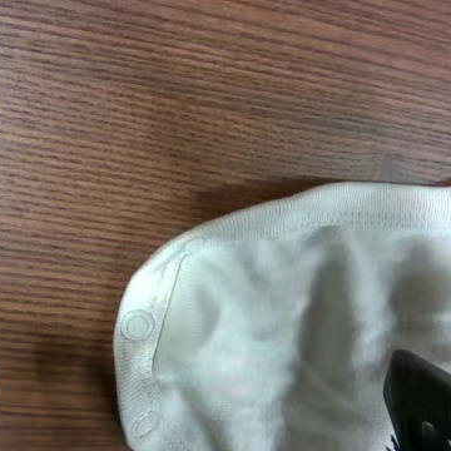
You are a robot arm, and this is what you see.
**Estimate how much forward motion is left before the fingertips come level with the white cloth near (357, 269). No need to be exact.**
around 4 centimetres

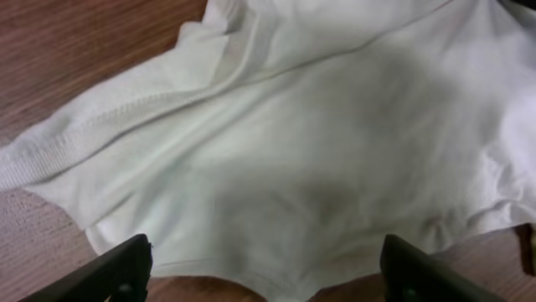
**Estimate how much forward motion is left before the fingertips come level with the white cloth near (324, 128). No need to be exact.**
around 8 centimetres

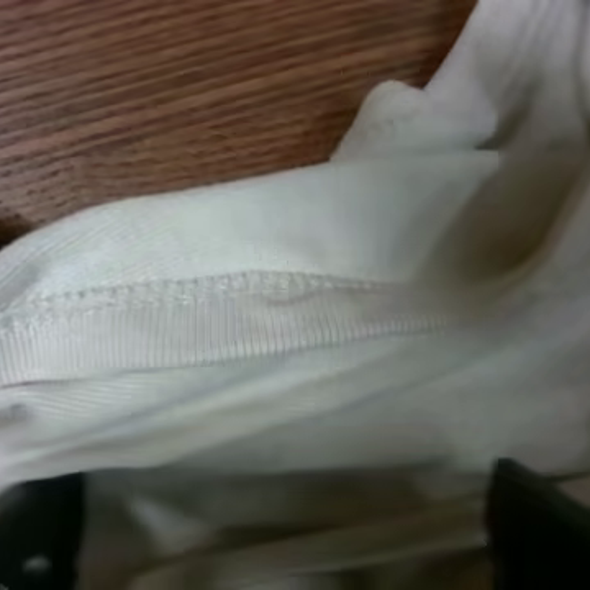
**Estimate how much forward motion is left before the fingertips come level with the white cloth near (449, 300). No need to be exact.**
around 2 centimetres

